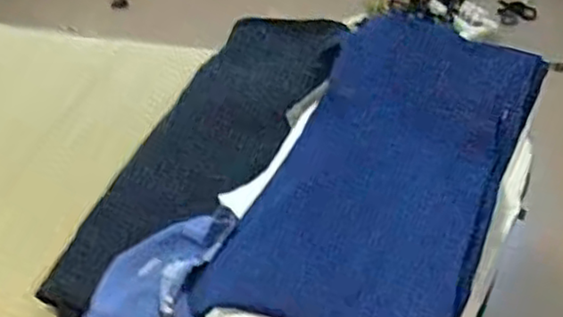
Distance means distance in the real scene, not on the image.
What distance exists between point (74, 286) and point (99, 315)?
0.14 meters

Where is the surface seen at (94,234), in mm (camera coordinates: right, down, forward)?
(-219, 89, 807)

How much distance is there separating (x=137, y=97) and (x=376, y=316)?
2.627 ft

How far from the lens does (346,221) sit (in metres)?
0.69

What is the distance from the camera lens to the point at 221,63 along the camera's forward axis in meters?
1.00

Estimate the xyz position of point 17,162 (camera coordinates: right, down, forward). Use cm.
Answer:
(-49.5, 0.6, 129.6)

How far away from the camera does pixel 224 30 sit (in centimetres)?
234.8

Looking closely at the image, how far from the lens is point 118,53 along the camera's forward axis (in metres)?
1.23

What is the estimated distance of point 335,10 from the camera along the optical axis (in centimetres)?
225.9

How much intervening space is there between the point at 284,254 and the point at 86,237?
0.902ft

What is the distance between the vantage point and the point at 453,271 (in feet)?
1.99

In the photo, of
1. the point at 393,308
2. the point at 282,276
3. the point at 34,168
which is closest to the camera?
the point at 393,308

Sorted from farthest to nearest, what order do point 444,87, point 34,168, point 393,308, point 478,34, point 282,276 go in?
point 478,34, point 34,168, point 444,87, point 282,276, point 393,308

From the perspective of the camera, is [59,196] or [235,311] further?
[59,196]

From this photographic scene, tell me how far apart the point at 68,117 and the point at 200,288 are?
75.4 cm

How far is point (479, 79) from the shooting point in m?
0.81

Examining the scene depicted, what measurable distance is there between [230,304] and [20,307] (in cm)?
33.3

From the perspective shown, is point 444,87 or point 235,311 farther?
point 444,87

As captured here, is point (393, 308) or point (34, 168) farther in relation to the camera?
point (34, 168)

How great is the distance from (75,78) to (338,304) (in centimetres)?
84.2

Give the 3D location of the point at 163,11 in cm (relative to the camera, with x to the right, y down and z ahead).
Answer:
(-40.1, -50.3, 231.9)

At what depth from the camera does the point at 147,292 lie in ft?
2.15

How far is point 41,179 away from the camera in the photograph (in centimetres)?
130.3
